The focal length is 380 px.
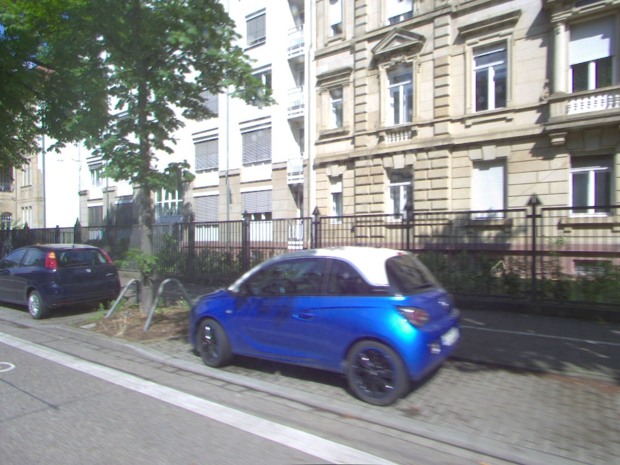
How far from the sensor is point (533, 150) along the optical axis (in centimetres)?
1207

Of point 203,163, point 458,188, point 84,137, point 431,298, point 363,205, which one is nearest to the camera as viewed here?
point 431,298

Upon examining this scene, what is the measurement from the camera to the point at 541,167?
1193 cm

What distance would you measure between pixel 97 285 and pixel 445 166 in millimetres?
11313

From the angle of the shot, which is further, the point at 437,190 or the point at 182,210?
the point at 182,210

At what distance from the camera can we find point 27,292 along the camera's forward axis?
8464 millimetres

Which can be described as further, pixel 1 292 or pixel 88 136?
pixel 1 292

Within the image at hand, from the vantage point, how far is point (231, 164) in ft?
66.7

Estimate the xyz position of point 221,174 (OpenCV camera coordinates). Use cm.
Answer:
(-471, -298, 2072)

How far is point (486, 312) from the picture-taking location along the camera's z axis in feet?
23.5

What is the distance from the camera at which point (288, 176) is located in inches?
714

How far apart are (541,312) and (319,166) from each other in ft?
38.8

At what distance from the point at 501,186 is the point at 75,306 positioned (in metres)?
13.1

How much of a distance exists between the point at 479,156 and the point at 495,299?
7.00 m

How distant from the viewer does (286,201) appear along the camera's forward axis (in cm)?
1815

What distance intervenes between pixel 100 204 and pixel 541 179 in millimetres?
27791

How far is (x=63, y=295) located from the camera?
820 centimetres

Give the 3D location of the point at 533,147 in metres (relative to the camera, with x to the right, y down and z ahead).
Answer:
(7.32, -2.70, 12.08)

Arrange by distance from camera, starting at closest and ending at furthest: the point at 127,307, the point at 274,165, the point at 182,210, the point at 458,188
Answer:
the point at 127,307 < the point at 458,188 < the point at 274,165 < the point at 182,210

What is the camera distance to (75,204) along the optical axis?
120ft

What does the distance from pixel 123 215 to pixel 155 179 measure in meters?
21.8

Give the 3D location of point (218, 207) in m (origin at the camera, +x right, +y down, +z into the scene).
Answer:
(-4.93, -1.31, 21.02)

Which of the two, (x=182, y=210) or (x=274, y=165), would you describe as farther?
(x=182, y=210)
